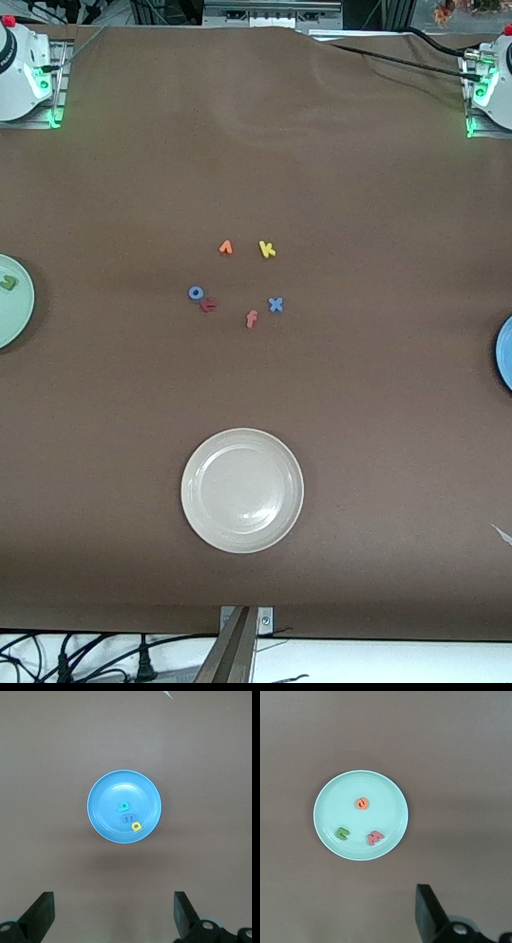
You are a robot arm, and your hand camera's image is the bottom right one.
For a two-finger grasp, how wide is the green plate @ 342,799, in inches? 7.9 inches
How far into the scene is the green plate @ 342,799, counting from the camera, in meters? 0.575 meters
